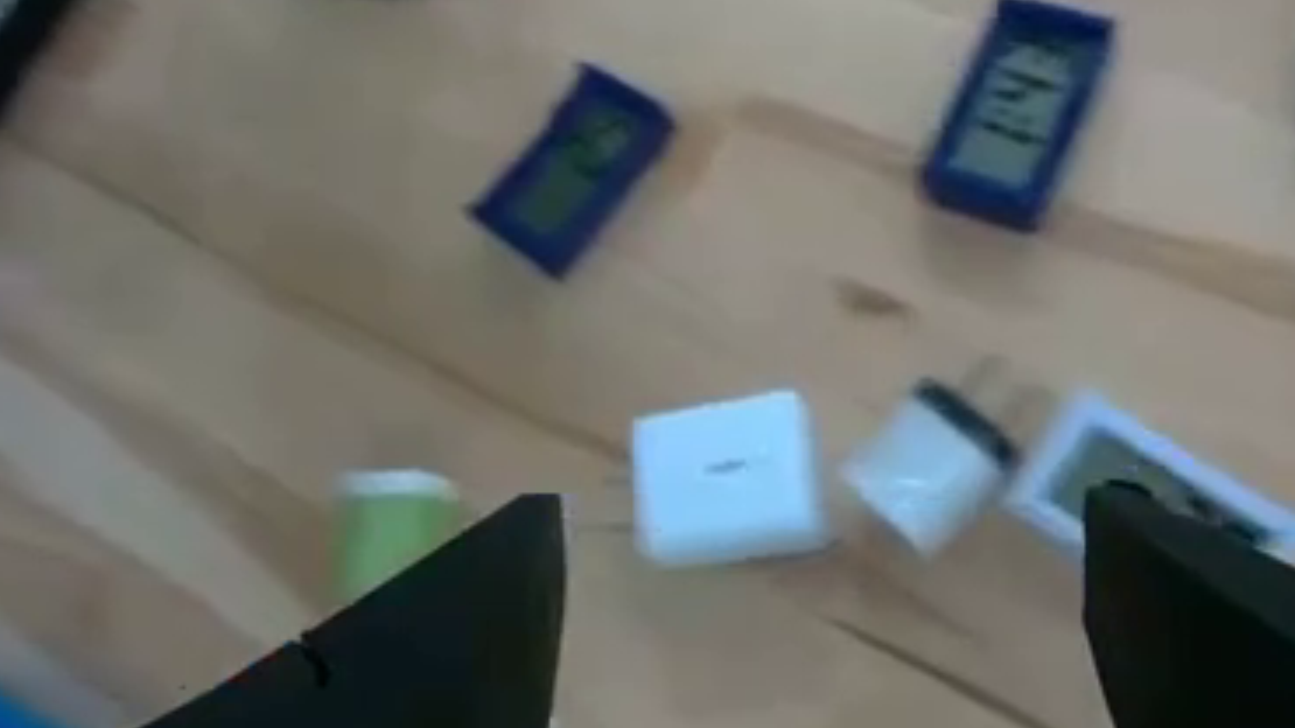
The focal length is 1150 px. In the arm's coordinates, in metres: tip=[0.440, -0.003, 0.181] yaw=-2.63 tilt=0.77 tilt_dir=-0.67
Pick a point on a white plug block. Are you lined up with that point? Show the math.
White plug block: pixel (726, 453)
Where the gripper would land if lowered straight down: (1059, 683)
Offset right in the image ~ -0.074 m
Offset up in the image ~ 0.056 m
Image right, in the arm's axes = (cos(yaw), sin(yaw)) = (cos(-2.63), sin(-2.63)) = (-0.872, -0.490)
Image up, in the arm's axes = (-sin(yaw), cos(yaw)) = (0.490, -0.872)
Move = offset right * image right + offset up * image up = -0.074 * (-0.872, -0.490) + 0.056 * (0.490, -0.872) = (0.092, -0.013) m
Goal = tip + move = (0.440, -0.003) + (0.092, -0.013) = (0.532, -0.016) m
Length of the move = sqrt(0.092**2 + (-0.013)**2) = 0.093 m
Lined up (within 0.02 m)? 0.093 >= 0.02, so no
